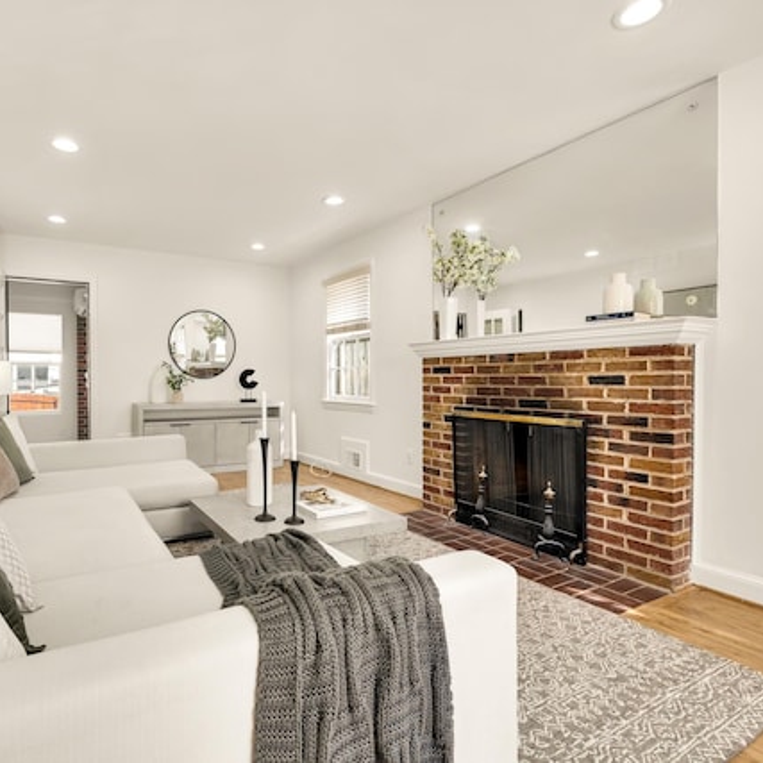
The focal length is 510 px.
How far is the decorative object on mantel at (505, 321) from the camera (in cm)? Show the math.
Edge pixels: (483, 322), (523, 320)
Actual size ~ 26.8 cm
Apparent size = sqrt((523 - 483)**2 + (322 - 320)**2) = 40 px
Depth = focal length * actual size / apparent size = 510 * 26.8 / 40 = 341.7 cm
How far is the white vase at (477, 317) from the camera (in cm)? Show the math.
Edge pixels: (482, 298), (477, 337)
Actual size ~ 27.7 cm
Apparent size = sqrt((482 - 477)**2 + (337 - 298)**2) = 39 px
Depth = focal length * actual size / apparent size = 510 * 27.7 / 39 = 362.2 cm
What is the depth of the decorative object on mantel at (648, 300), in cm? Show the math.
Edge pixels: (650, 278), (650, 316)
Actual size ~ 20.1 cm
Apparent size = 316 - 278 = 38 px
Depth = focal length * actual size / apparent size = 510 * 20.1 / 38 = 269.8 cm
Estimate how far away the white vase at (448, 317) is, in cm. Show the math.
Edge pixels: (450, 295), (449, 340)
Actual size ~ 32.7 cm
Apparent size = sqrt((450 - 449)**2 + (340 - 295)**2) = 45 px
Depth = focal length * actual size / apparent size = 510 * 32.7 / 45 = 370.6 cm
